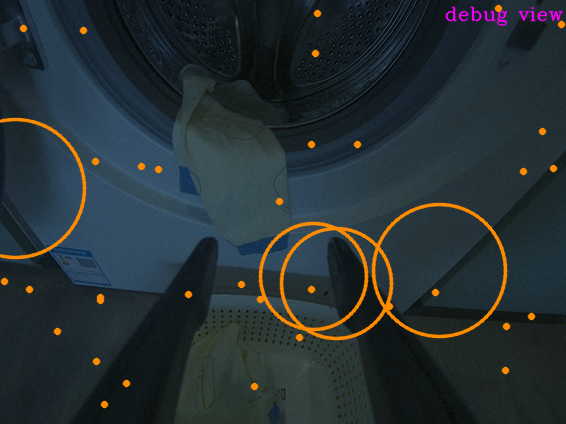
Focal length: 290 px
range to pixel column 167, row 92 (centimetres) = 31
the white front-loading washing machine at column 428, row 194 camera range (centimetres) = 31
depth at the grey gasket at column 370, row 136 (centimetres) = 29
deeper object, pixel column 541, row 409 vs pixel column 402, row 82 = pixel column 541, row 409
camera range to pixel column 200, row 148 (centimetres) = 29
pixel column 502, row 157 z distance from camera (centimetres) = 28
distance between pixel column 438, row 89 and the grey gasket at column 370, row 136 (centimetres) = 7
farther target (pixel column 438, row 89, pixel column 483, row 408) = pixel column 483, row 408
